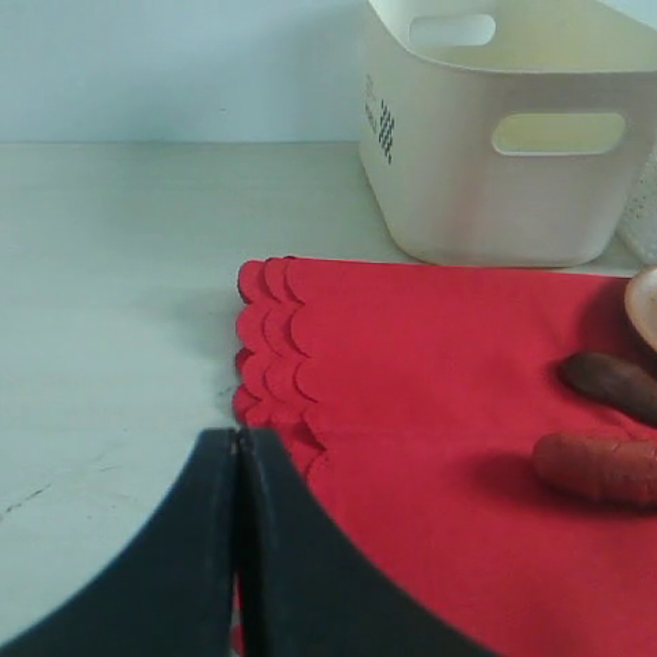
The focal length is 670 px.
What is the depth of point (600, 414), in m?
0.358
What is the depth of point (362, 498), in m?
0.312
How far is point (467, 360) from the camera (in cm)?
39.2
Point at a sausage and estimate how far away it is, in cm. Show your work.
Position in the image: (633, 472)
Edges: (601, 501), (610, 440)
Size in the image = sqrt((610 - 601)**2 + (501 - 440)**2) = 62 px
Actual size ~ 2.7 cm
Depth = focal length * actual size / size in the image = 670 * 2.7 / 62 = 29.2 cm
